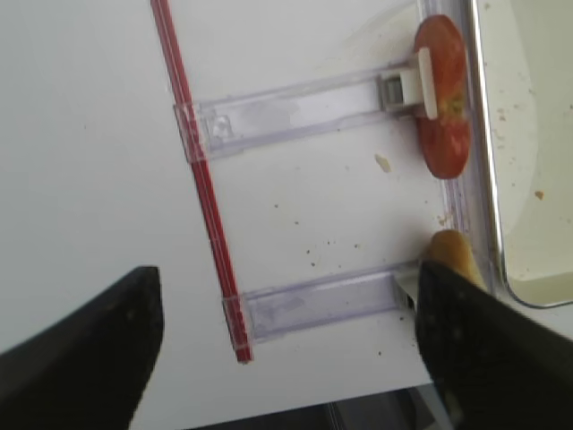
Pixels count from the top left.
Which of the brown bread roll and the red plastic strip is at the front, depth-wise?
brown bread roll
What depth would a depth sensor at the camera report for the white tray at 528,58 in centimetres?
28.7
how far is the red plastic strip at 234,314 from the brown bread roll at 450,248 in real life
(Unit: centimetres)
15.7
